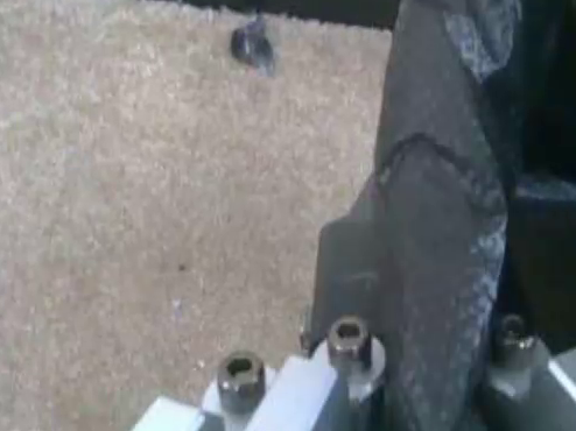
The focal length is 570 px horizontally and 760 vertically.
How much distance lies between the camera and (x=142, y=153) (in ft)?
1.62

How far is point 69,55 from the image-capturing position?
50.9 cm

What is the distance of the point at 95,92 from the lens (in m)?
0.50

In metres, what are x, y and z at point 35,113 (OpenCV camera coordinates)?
(-0.205, -0.064, 0.489)

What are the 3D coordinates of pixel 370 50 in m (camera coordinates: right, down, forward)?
(0.085, -0.127, 0.568)

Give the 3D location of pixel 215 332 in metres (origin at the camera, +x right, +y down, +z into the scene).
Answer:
(-0.055, 0.068, 0.460)

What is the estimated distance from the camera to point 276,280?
0.48m

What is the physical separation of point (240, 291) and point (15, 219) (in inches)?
6.86

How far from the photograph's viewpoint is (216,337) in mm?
458

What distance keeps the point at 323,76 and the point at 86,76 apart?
0.695 feet

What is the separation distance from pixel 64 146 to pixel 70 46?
0.245 ft

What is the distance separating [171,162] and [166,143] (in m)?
0.01

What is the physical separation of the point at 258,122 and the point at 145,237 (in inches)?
4.95

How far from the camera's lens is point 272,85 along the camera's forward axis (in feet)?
1.76

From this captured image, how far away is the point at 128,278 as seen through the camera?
1.509ft

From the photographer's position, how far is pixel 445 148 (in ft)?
0.34

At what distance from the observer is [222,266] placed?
18.79 inches
